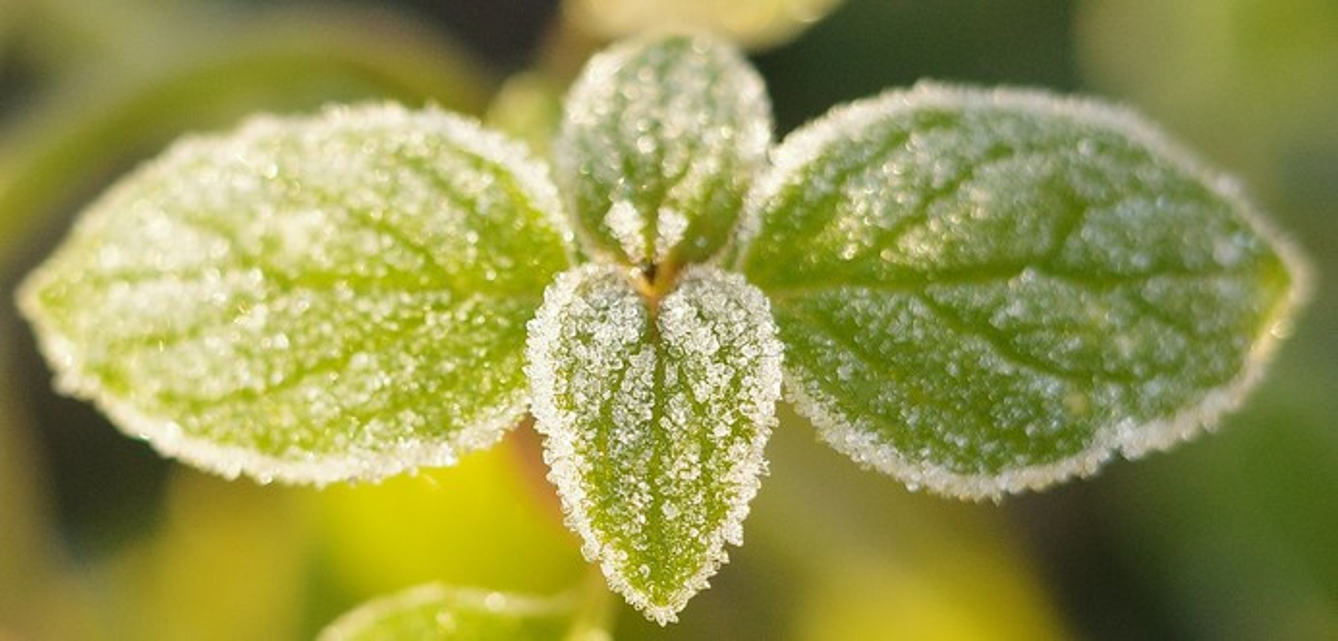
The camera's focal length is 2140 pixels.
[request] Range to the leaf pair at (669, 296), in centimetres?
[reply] Its depth is about 7.5 cm.
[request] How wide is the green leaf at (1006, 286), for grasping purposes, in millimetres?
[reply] The green leaf at (1006, 286): about 14 mm.
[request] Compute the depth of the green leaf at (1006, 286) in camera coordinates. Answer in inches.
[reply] The camera is 3.0 in from the green leaf at (1006, 286).
